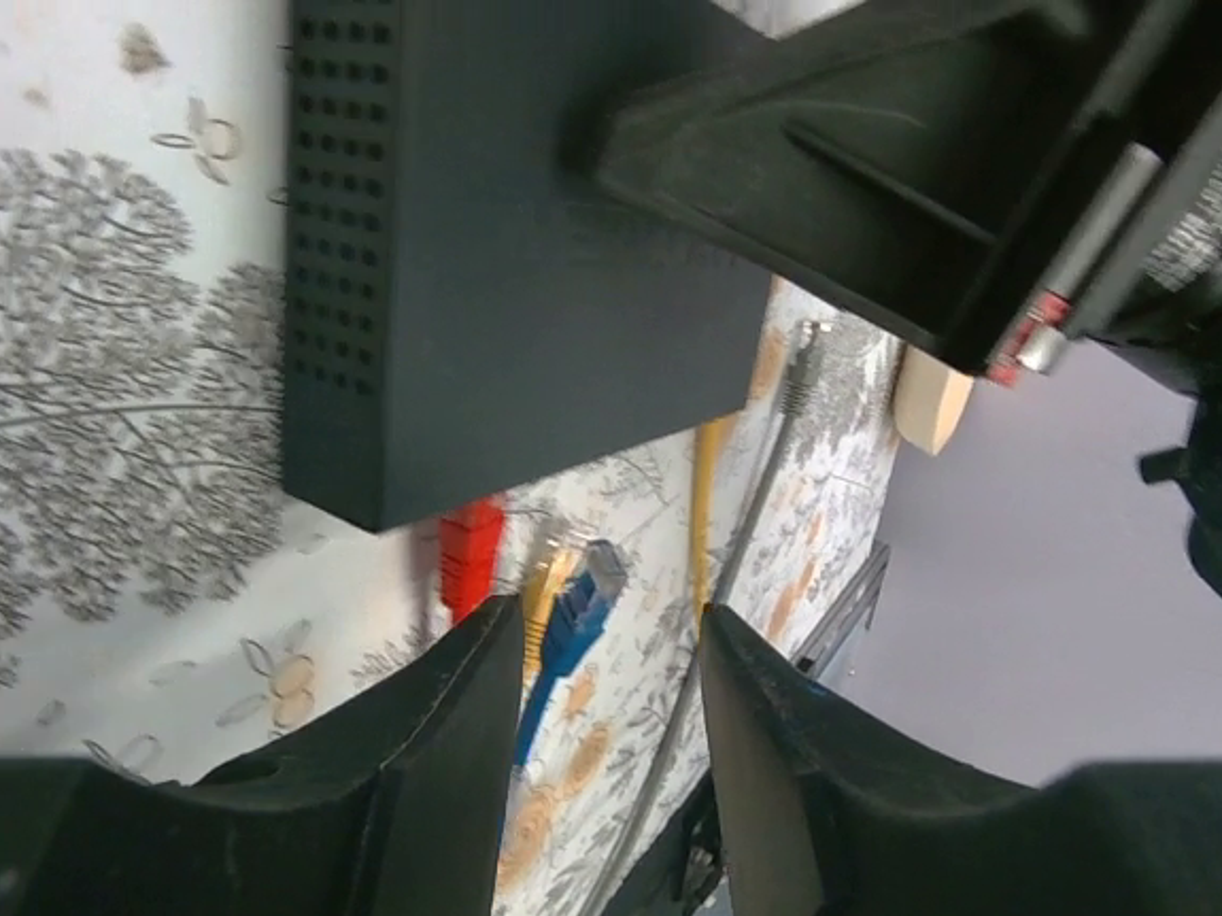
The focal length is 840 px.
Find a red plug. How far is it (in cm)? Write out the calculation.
Position in the image: (470, 530)
Edge pixels: (440, 560), (496, 560)
Span in pixels = 496 - 440 = 56 px
Real span ≈ 1.2 cm
Distance = focal length * real span / span in pixels = 840 * 1.2 / 56 = 18.0 cm
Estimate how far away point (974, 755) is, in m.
0.79
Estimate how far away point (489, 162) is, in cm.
13.2
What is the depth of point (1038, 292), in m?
0.16
